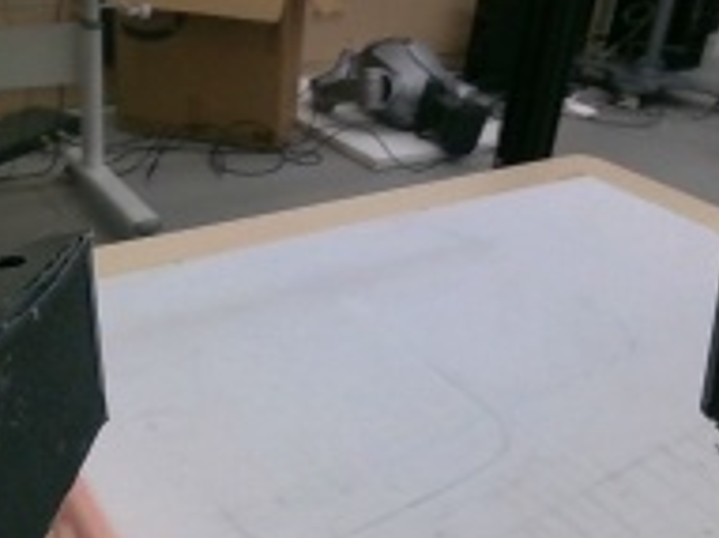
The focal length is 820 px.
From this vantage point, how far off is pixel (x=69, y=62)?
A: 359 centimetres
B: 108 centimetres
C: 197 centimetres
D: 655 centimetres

C

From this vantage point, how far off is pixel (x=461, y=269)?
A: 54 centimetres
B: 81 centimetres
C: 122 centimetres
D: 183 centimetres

A

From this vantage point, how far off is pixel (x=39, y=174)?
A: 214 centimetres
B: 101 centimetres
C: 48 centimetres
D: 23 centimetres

A

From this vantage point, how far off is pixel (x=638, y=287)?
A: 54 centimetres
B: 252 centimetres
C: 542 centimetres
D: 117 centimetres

A

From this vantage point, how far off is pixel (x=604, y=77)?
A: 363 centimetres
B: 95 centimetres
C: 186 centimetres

A

